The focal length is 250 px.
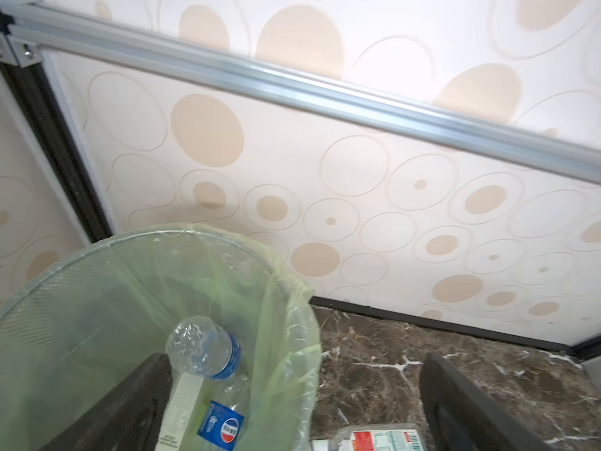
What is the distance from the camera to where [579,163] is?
331 mm

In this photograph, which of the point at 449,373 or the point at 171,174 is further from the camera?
the point at 171,174

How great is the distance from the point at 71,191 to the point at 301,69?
1.358ft

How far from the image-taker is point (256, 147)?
0.38 metres

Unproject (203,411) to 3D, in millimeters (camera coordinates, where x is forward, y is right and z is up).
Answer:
(368, -144, -257)

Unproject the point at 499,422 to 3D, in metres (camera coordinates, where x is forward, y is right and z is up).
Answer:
(0.065, 0.050, -0.047)

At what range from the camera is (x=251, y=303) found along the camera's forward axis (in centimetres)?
31.4

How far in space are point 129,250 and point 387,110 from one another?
0.33 metres

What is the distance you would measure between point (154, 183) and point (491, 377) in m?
0.79

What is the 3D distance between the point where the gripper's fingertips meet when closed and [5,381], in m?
0.27

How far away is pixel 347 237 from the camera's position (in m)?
0.50

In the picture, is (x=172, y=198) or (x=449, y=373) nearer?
(x=449, y=373)

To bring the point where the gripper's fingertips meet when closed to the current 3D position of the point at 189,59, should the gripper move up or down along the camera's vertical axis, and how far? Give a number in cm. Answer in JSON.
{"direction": "up", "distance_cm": 22.2}

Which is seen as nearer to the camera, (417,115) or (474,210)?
(417,115)

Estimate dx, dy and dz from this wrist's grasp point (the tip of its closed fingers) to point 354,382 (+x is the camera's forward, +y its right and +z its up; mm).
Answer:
(399, 106, -235)

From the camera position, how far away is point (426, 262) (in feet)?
1.75

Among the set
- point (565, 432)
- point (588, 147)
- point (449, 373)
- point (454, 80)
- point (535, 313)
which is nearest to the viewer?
point (449, 373)

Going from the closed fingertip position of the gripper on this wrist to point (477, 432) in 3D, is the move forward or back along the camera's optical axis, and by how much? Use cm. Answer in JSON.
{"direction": "back", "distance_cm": 2.7}

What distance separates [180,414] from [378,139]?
444 millimetres

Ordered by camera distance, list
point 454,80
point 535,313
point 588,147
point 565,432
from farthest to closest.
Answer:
point 535,313 > point 565,432 > point 588,147 > point 454,80

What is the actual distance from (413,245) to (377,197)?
0.14 metres

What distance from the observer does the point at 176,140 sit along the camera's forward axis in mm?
373

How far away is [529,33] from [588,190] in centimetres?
27.4

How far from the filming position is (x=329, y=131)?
1.163 feet

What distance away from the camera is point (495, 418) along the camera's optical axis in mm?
66

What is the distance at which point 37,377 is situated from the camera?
0.22 metres

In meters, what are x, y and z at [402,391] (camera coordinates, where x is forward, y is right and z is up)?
(0.503, 0.200, -0.307)
